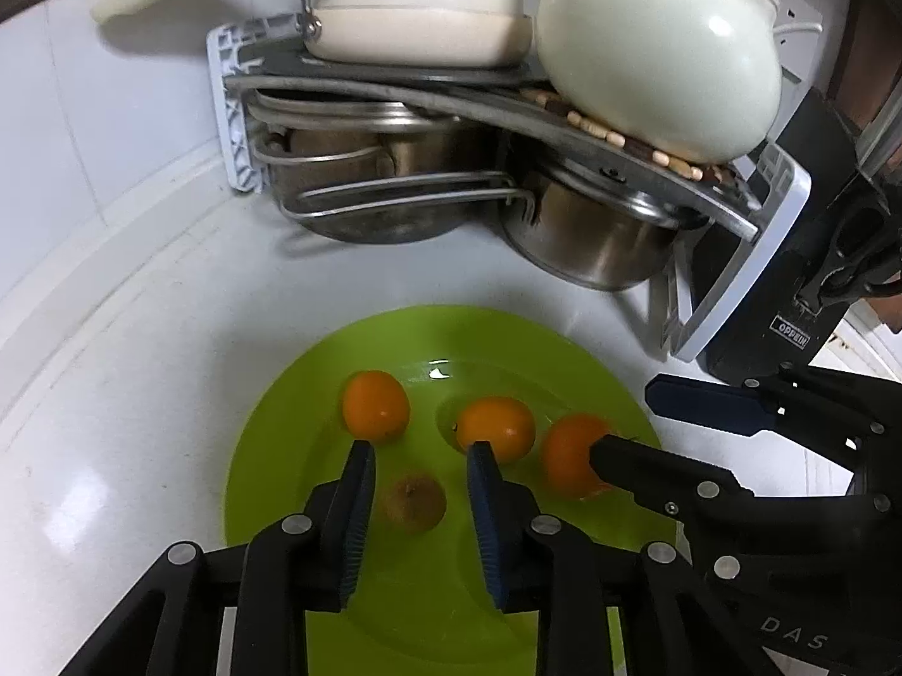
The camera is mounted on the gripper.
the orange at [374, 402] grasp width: 3.1 cm.
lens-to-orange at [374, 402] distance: 17.6 cm.
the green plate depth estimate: 12.8 cm.
